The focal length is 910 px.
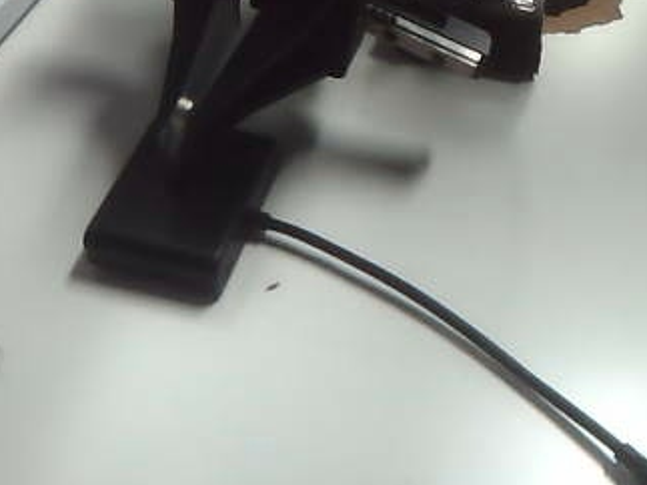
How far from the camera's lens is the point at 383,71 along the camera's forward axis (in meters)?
0.423

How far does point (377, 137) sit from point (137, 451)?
16.8 cm

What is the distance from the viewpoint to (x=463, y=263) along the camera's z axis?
13.73 inches

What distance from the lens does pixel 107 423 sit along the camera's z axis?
12.35 inches

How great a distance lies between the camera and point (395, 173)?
381 mm

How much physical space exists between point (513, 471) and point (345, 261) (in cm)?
10.2

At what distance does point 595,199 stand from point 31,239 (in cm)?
22.7

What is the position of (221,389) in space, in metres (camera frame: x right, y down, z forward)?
(-0.036, 0.052, 0.319)

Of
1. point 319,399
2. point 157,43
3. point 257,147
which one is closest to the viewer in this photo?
point 319,399

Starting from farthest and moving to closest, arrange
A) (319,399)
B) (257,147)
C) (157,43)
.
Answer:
(157,43)
(257,147)
(319,399)

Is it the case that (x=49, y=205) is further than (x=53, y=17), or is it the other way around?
(x=53, y=17)

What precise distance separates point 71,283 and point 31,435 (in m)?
0.062

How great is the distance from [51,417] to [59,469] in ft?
0.064

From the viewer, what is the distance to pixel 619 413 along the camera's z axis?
30.3 centimetres

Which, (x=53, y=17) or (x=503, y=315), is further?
(x=53, y=17)

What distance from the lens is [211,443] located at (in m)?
0.307

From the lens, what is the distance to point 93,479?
0.993ft

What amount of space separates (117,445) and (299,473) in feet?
0.205

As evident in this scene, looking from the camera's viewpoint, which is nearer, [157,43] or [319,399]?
[319,399]

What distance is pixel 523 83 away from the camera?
42.0 centimetres

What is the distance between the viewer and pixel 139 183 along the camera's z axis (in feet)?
1.139

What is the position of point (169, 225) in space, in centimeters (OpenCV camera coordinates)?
(-5.5, -0.6, 33.3)

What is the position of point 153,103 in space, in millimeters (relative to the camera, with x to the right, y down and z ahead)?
(-75, -61, 413)
